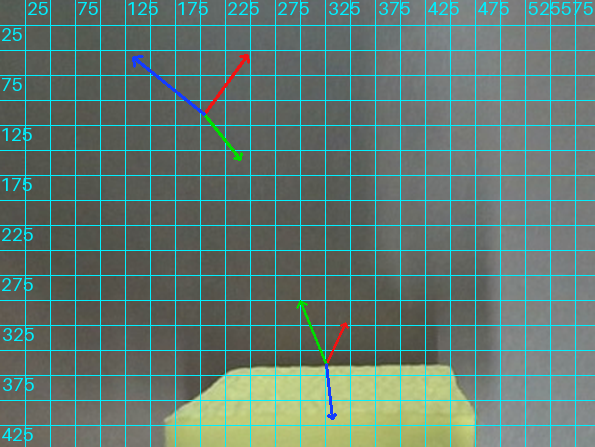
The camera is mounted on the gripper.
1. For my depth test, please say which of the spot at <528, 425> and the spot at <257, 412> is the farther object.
spot at <528, 425>
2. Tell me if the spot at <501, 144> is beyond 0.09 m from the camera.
yes
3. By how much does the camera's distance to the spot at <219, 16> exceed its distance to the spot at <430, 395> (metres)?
0.058
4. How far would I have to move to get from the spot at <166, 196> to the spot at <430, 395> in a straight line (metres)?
0.098
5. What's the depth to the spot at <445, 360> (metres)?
0.186
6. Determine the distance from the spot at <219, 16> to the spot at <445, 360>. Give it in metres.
0.121
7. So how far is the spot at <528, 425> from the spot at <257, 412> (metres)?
0.097
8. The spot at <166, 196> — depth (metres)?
0.195
